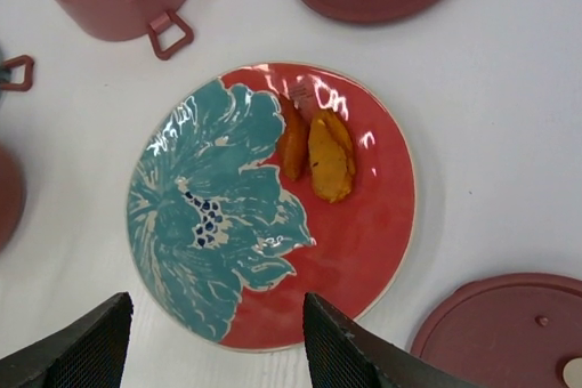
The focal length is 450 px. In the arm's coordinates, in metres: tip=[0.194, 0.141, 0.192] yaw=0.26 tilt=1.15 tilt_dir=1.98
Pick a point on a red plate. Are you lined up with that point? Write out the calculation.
Red plate: at (363, 232)
Spot straight below the gripper: (293, 326)
Error right in the picture ≈ 0.048 m
Error up in the picture ≈ 0.062 m
Picture right, in the arm's axes = (cos(yaw), sin(yaw)) = (cos(0.26), sin(0.26)) = (0.966, 0.257)
Picture up, in the arm's axes = (-sin(yaw), cos(yaw)) = (-0.257, 0.966)
Move = error right × picture right + error up × picture up = 0.048 × (0.966, 0.257) + 0.062 × (-0.257, 0.966) = (0.030, 0.072) m
Target = tip + move = (0.194, 0.141) + (0.030, 0.072) = (0.224, 0.213) m
Distance to move = √(0.030² + 0.072²) = 0.078 m
Lined up (within 0.02 m)? 0.078 ≥ 0.02, so no
